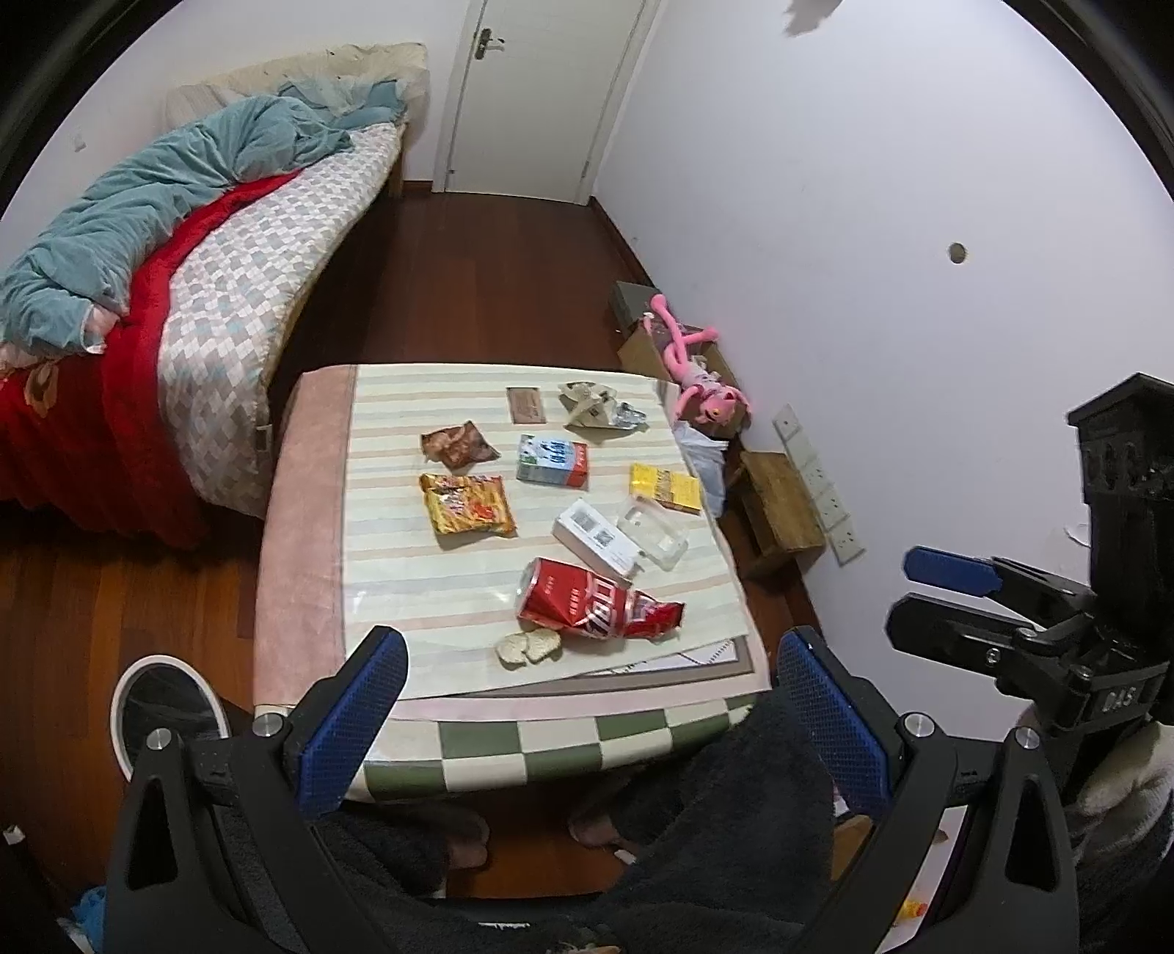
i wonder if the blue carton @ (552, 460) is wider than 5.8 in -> No.
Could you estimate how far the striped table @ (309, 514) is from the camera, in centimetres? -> 45.6
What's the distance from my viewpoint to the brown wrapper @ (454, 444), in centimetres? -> 53.7
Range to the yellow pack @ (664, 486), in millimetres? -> 612
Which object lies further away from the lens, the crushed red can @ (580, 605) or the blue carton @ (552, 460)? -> blue carton
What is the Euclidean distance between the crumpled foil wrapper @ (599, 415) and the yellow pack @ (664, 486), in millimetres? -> 133
